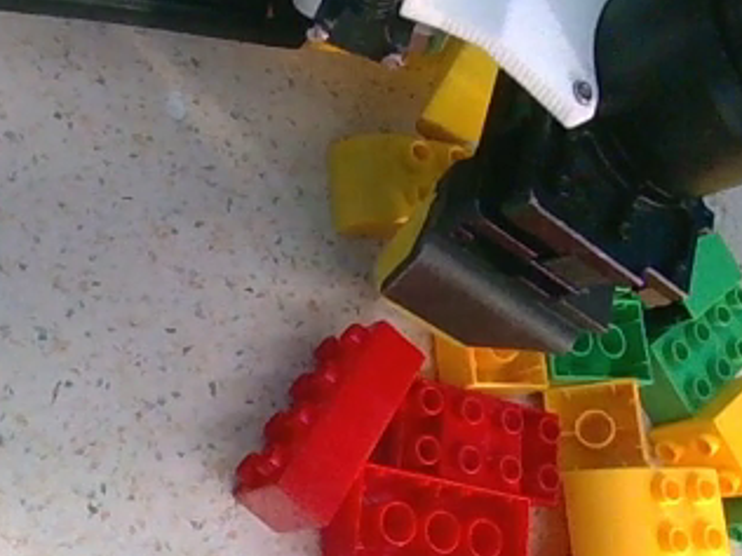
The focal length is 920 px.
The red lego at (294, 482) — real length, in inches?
2.7 in
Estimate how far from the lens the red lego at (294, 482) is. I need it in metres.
0.252 m
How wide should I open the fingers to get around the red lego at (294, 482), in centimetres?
2.8 cm
